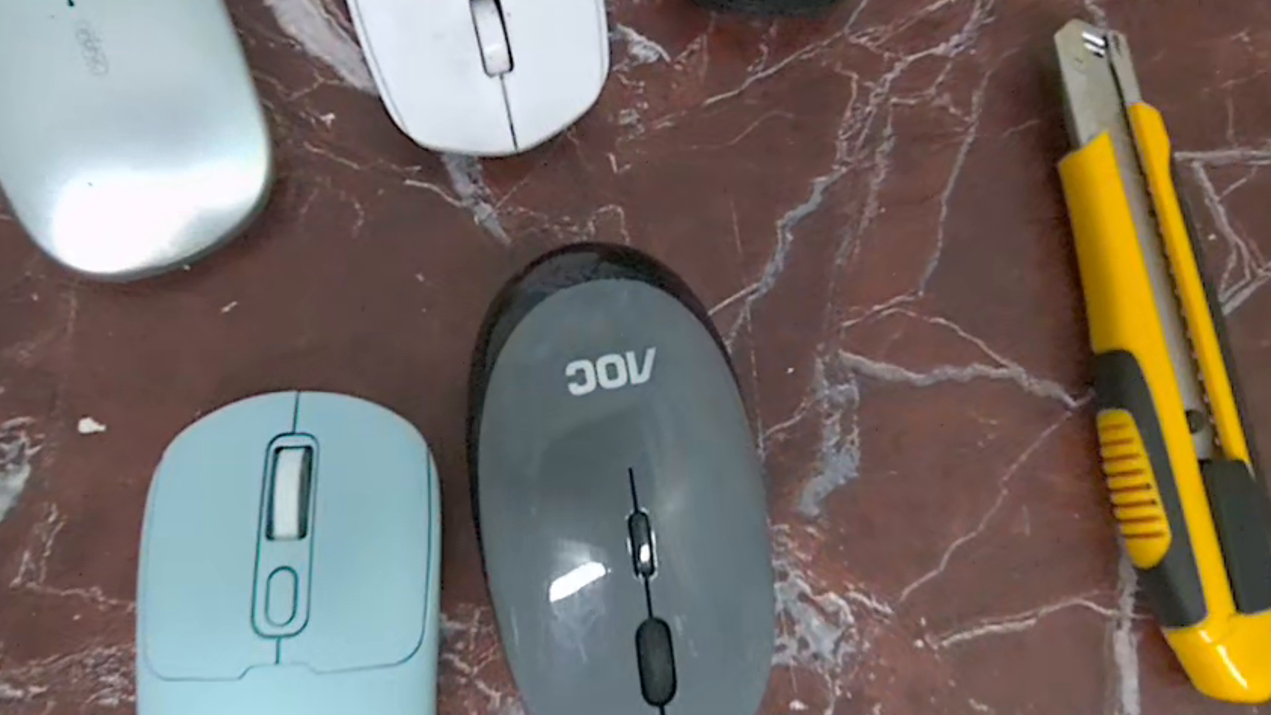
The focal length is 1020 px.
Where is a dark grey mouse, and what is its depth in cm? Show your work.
Pixel: (612, 448)
Edges: (480, 538), (764, 490)
Apparent span = √((764 − 480)² + (538 − 490)²) = 288 px
Real span ≈ 6.0 cm
Distance from the camera = focal length × real span / apparent span = 1020 × 6.0 / 288 = 21.2 cm
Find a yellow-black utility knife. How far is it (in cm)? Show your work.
Pixel: (1175, 448)
Edges: (1093, 381), (1224, 346)
Apparent span = √((1224 − 1093)² + (381 − 346)²) = 136 px
Real span ≈ 3.2 cm
Distance from the camera = focal length × real span / apparent span = 1020 × 3.2 / 136 = 24.0 cm
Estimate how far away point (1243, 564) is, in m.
0.236
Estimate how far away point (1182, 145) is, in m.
0.278
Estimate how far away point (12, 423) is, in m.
0.222
